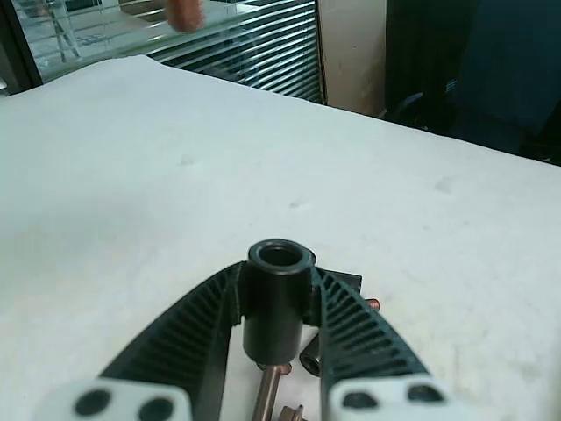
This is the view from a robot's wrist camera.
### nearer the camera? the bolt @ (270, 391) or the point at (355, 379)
The point at (355, 379).

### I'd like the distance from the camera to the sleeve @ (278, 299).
About 12.1 centimeters.

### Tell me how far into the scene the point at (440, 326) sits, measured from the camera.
About 25.7 centimeters.

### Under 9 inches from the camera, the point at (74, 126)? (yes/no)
No.

